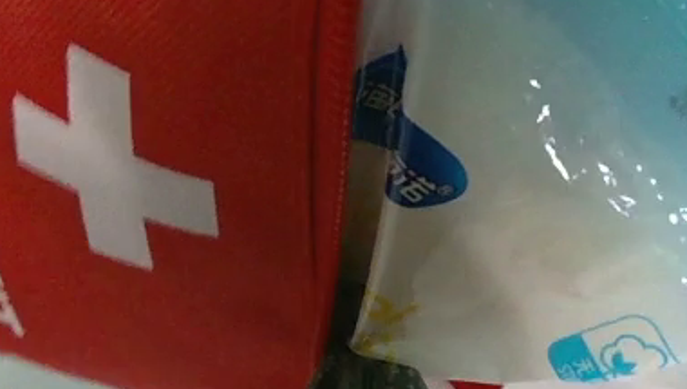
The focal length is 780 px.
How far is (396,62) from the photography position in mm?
109

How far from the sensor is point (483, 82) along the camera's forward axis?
0.107 meters

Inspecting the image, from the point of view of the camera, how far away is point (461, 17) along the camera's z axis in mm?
105

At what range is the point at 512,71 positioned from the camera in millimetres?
105
